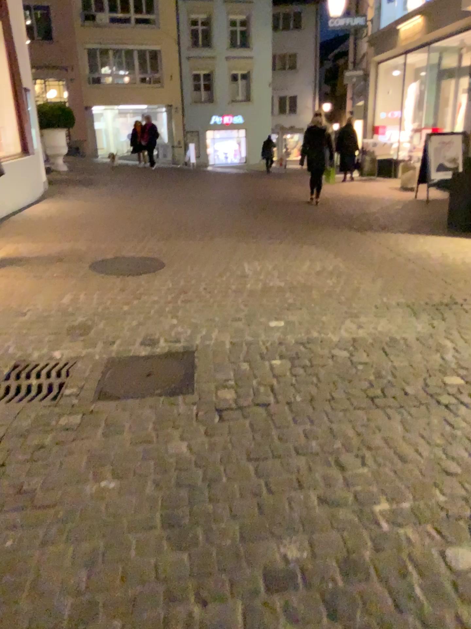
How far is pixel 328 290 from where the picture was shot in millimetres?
4289

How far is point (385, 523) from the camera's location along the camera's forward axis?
1.69m

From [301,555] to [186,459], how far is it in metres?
0.65

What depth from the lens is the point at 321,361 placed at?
2936 mm

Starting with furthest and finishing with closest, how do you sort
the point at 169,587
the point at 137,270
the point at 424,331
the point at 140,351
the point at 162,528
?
the point at 137,270 → the point at 424,331 → the point at 140,351 → the point at 162,528 → the point at 169,587

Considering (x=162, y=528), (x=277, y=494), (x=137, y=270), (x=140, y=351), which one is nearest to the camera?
(x=162, y=528)

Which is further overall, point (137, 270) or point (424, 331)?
point (137, 270)

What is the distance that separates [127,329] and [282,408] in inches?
57.8

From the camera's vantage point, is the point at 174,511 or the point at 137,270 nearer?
the point at 174,511

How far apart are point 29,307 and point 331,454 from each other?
9.26 ft

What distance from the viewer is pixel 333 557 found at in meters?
1.57

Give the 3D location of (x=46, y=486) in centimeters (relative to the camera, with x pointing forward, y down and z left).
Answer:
(197, 68, 72)

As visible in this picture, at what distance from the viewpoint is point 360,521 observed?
1712mm

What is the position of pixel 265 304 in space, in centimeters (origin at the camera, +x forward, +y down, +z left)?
(394, -2, -23)

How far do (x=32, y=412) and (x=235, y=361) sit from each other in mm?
1102

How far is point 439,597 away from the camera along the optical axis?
4.76ft

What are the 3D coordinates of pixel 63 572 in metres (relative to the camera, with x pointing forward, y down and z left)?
(1.57, 0.81, 0.52)

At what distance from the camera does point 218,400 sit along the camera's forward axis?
99.6 inches

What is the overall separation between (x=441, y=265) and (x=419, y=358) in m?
2.16

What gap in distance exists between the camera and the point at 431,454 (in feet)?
6.69

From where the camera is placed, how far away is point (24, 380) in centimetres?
282

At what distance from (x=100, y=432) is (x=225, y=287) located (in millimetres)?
2268

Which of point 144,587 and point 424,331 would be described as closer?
point 144,587
